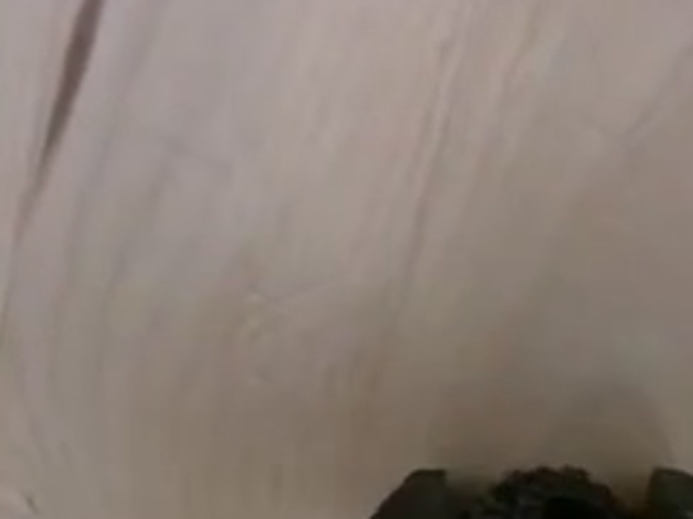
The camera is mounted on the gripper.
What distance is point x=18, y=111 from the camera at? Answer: 0.093 m
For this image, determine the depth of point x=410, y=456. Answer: 0.094 m
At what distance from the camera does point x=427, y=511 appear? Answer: 0.085 m
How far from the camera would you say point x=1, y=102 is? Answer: 0.093 m
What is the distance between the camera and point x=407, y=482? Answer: 0.096 m
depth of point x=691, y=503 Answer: 0.084 m
